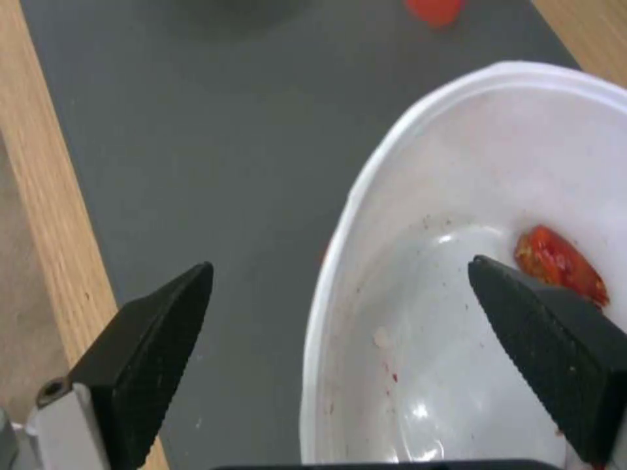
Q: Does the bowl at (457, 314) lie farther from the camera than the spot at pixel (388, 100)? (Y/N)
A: N
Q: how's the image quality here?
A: A bit soft, with fine detail blurred.
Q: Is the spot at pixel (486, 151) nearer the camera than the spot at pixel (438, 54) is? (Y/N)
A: Y
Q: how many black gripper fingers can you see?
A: Two black gripper fingers are visible.
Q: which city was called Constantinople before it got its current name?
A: Istanbul was formerly called Constantinople.
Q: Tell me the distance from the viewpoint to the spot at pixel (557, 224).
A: 0.207 metres
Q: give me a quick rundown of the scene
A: A white, rounded container sits on a dark grey surface with light wood along the edges. Inside it is a glossy red item, and there are small reddish specks on the container's inner surface. Another red object is partly visible at the top of the frame.
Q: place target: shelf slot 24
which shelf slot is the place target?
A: The place target is shelf slot 24.
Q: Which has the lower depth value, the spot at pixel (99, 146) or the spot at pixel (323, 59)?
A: the spot at pixel (99, 146)
